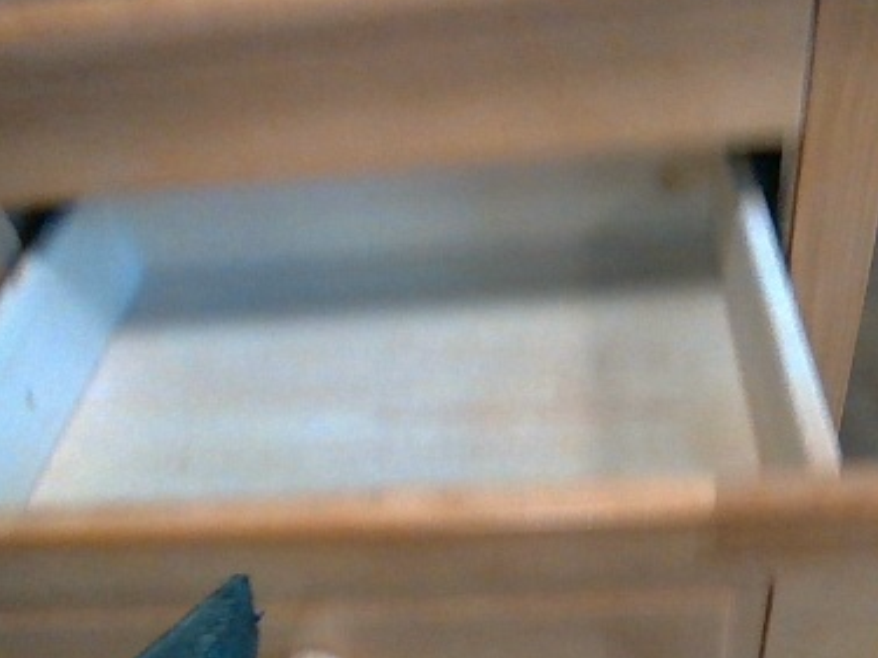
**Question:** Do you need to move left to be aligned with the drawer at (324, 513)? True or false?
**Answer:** true

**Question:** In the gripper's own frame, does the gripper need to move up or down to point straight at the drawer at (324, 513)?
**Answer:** down

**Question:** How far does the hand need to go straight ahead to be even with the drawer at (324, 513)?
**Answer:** 0.128 meters

